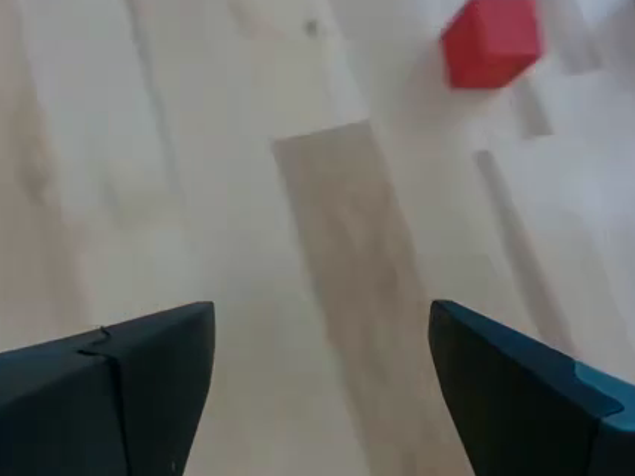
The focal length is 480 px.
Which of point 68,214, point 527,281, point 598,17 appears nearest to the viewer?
point 68,214

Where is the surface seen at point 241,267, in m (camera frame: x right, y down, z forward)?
(-0.031, 0.012, 0.192)

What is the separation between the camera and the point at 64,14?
19.5cm

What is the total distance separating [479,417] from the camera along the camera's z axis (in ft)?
0.284

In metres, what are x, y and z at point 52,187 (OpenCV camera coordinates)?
(-0.105, -0.020, 0.181)

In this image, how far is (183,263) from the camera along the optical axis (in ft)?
0.614

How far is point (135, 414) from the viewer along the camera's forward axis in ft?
0.202

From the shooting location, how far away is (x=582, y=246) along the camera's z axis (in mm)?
230

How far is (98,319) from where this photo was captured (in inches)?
6.92

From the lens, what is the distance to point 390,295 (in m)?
0.204

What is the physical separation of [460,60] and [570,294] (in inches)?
4.58

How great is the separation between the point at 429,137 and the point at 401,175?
0.024 metres

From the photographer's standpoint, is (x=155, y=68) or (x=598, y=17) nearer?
(x=155, y=68)

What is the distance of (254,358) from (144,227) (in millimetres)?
67

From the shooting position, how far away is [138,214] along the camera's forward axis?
0.187m

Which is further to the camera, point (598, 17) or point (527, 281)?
point (598, 17)

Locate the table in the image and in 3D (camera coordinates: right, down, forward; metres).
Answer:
(318, 368), at (0.000, 0.052, 0.191)

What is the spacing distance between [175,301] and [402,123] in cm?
12.6
